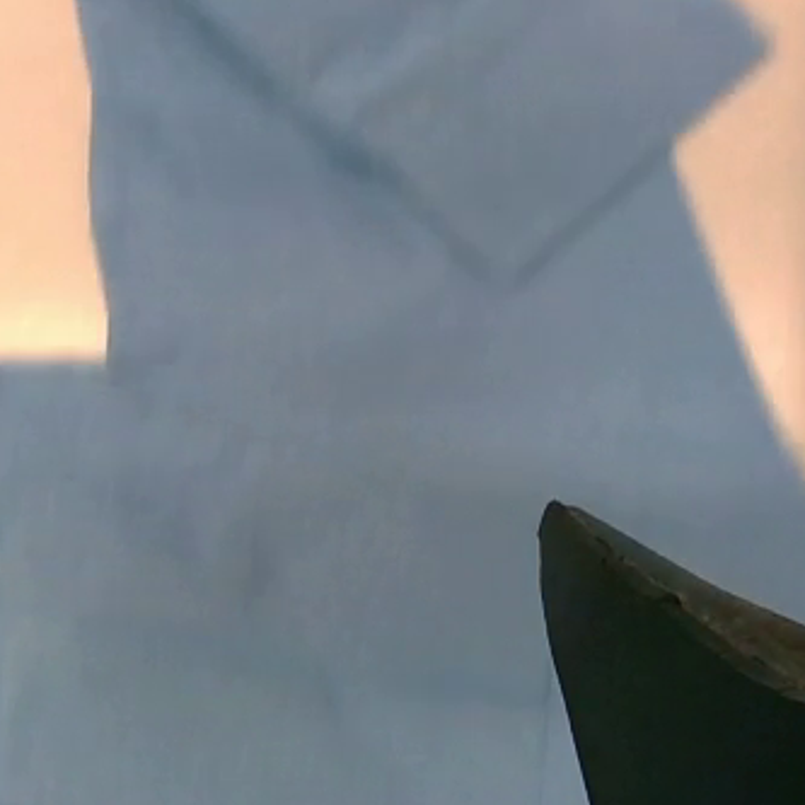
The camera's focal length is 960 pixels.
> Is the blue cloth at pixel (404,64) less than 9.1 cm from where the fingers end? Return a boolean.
false
